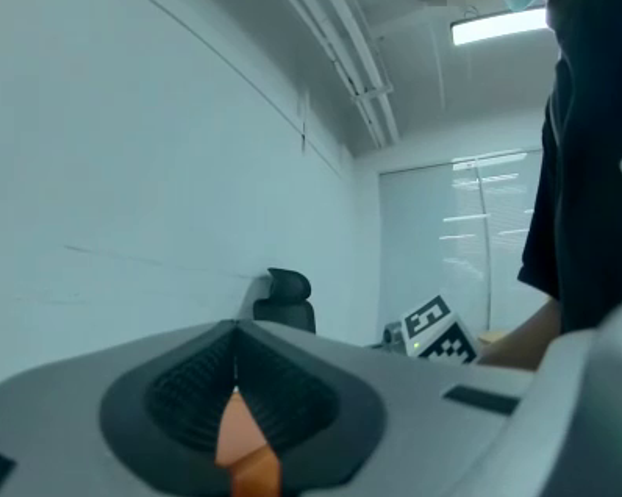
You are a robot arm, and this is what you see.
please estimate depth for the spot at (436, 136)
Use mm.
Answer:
The spot at (436, 136) sits about 2516 millimeters away.
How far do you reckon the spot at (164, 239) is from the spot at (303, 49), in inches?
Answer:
It's about 94.2 inches.
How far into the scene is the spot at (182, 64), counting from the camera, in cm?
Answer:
It's roughly 71.2 centimeters from the lens.
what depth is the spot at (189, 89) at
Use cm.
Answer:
76.3 centimeters from the camera.
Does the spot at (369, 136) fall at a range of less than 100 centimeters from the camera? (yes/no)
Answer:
No
